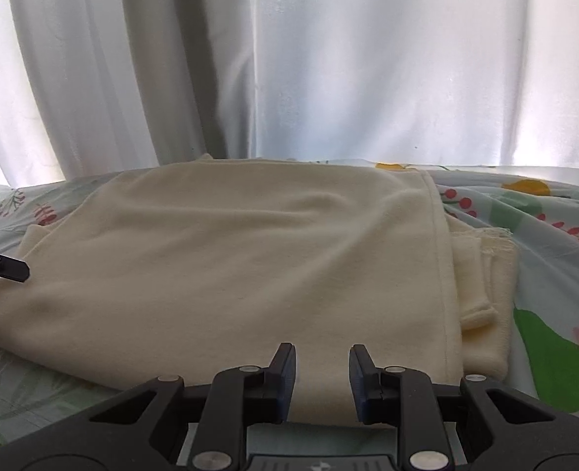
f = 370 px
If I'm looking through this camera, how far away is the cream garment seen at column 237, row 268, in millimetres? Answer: 258 mm
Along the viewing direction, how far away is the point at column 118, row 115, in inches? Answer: 18.6 in
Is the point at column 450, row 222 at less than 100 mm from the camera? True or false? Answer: false
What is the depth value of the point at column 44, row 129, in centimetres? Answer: 48.9 cm
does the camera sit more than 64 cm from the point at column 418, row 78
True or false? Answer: false
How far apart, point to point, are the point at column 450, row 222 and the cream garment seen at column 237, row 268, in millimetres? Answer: 176 mm
